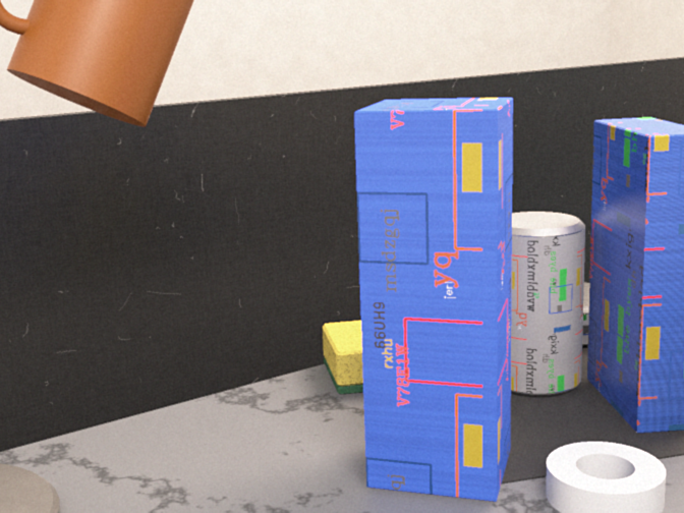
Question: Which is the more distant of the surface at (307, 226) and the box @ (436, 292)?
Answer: the surface at (307, 226)

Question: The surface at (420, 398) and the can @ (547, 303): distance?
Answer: approximately 6.5 inches

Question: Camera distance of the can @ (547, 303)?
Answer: approximately 25.8 inches

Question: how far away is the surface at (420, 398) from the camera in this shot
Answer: approximately 20.9 inches

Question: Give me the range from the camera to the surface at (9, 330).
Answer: approximately 35.3 inches

